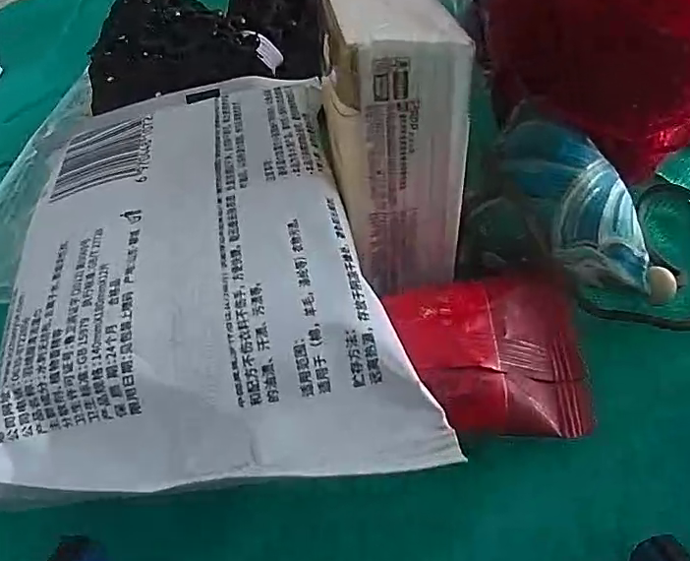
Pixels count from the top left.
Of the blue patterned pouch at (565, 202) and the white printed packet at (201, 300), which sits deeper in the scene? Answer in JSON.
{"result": "blue patterned pouch"}
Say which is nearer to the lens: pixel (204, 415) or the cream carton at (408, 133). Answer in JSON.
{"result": "pixel (204, 415)"}
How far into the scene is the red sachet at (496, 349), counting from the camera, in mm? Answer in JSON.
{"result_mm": 123}
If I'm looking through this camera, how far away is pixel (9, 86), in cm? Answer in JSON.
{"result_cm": 32}
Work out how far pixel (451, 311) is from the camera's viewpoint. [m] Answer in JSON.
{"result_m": 0.13}
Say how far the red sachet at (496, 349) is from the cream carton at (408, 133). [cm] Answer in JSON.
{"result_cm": 5}
